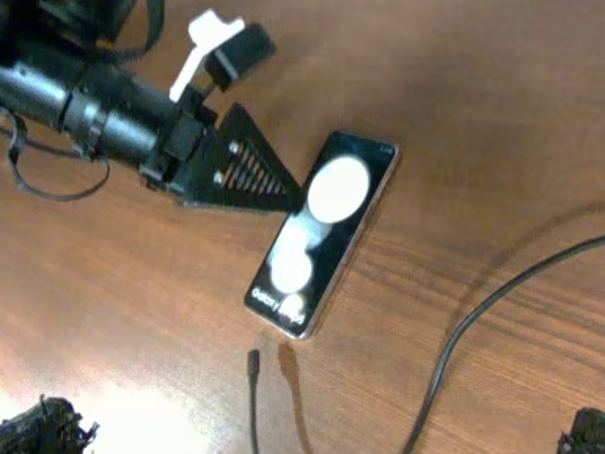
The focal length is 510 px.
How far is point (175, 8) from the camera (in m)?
0.67
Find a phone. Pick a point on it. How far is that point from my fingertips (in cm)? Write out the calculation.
Where the fingertips would meet: pixel (326, 430), depth ≈ 9.5 cm
Phone: pixel (302, 267), depth ≈ 39.3 cm
Ahead = object depth − fingertip depth = 39.3 − 9.5 = 29.8 cm
Right of the fingertips ≈ -1.9 cm
Down from the fingertips ≈ -1.6 cm
Straight-line distance = √(ahead² + right² + down²) = √(29.8² + (-1.9)² + (-1.6)²) = 29.9 cm
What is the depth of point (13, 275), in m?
0.64
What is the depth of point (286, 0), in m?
0.55
